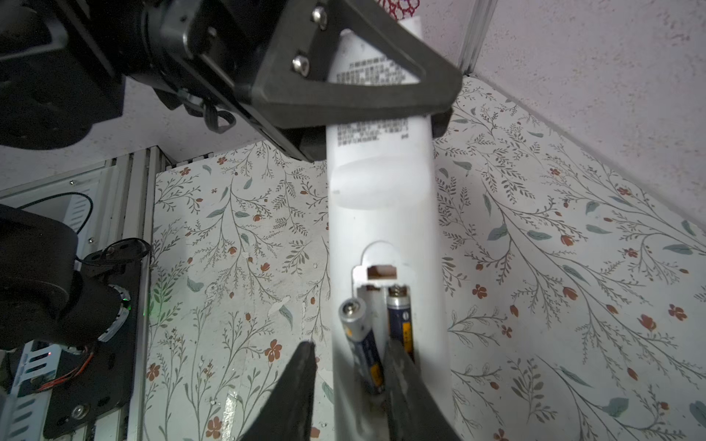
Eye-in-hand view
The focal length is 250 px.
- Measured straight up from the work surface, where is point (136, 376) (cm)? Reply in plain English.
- Its height is 0.0 cm.
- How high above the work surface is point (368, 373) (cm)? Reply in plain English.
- Its height is 19.1 cm.
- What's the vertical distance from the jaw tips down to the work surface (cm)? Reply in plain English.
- The tips are 19.4 cm up.
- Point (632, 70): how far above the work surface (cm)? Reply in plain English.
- Its height is 10.0 cm.
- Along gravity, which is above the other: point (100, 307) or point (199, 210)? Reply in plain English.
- It's point (100, 307).
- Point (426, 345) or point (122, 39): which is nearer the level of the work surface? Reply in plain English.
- Point (426, 345) is lower.
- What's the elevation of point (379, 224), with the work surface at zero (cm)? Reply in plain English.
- Its height is 21.4 cm.
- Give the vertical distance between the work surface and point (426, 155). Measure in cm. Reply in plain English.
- Its height is 22.8 cm.
